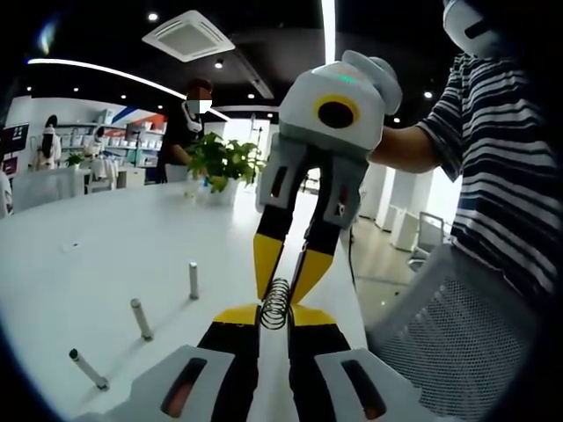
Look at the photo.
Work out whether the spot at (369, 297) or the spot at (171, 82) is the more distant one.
spot at (171, 82)

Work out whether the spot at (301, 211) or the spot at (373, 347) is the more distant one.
spot at (301, 211)

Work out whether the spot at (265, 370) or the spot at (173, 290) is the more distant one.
spot at (173, 290)

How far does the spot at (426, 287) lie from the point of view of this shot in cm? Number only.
17.5

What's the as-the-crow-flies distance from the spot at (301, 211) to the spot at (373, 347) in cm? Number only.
77.3

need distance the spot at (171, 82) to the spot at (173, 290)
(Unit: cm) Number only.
511.0

